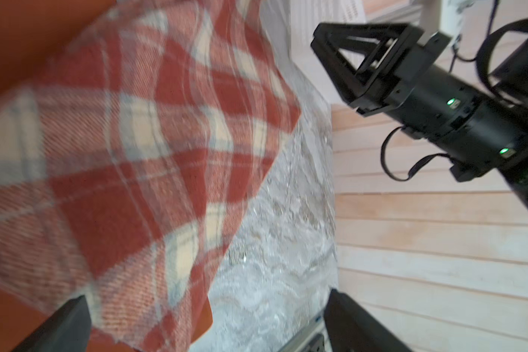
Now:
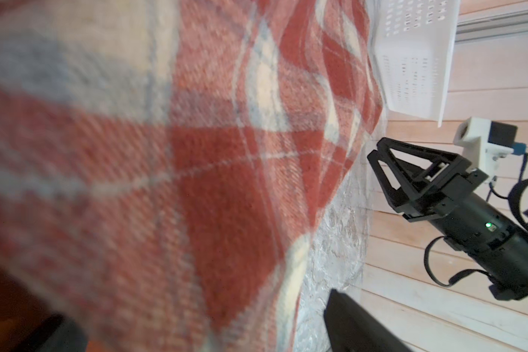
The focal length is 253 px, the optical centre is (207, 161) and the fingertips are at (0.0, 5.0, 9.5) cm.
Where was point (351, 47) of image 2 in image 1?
[245, 73]
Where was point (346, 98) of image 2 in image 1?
[241, 113]
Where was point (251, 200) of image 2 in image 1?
[122, 206]
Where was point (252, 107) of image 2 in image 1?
[129, 147]
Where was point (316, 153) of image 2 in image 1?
[197, 164]
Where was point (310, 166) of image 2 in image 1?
[191, 175]
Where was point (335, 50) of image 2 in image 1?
[227, 79]
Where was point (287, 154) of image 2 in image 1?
[170, 171]
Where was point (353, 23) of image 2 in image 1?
[248, 52]
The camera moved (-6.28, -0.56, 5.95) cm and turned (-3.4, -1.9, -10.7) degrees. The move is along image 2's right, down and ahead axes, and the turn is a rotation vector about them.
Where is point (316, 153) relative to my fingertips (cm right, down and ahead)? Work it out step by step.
Match in image 1: (197, 164)
Lens distortion: small
Without the rotation = (197, 164) rotated by (3.4, 1.9, 10.7) degrees = (206, 148)
Shift in x = 206 - 316 = -110 px
Pixels from centre = 206 - 207 = -1 px
Depth = (focal length × move right - pixels from centre × move ahead) / shift = (253 × (-6.28) - (-1) × 5.95) / (-110) = (-1588.84 - (-5.95)) / (-110) = -1582.89 / (-110) = 14.4 cm
Right of the camera = (x - centre x) × depth / focal length = (316 - 207) × 14.4 / 253 = 6.2 cm
Down from the camera = (y - centre y) × depth / focal length = (153 - 161) × 14.4 / 253 = -0.5 cm
From the fingertips = (right, down, depth) - fingertips = (6.2, -0.5, 14.4) - (0.0, 5.0, 9.5) = (6.2, -5.5, 4.9) cm
Between the fingers? no
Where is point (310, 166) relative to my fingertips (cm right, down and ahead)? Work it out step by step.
Match in image 1: (191, 175)
Lens distortion: small
Without the rotation = (191, 175) rotated by (3.4, 1.9, 10.7) degrees = (198, 158)
Shift in x = 198 - 310 = -112 px
Pixels from centre = 198 - 207 = -9 px
Depth = (focal length × move right - pixels from centre × move ahead) / shift = (253 × (-6.28) - (-9) × 5.95) / (-112) = (-1588.84 - (-53.55)) / (-112) = -1535.29 / (-112) = 13.7 cm
Right of the camera = (x - centre x) × depth / focal length = (310 - 207) × 13.7 / 253 = 5.6 cm
Down from the camera = (y - centre y) × depth / focal length = (166 - 161) × 13.7 / 253 = 0.3 cm
From the fingertips = (right, down, depth) - fingertips = (5.6, 0.3, 13.7) - (0.0, 5.0, 9.5) = (5.6, -4.7, 4.2) cm
Between the fingers? no
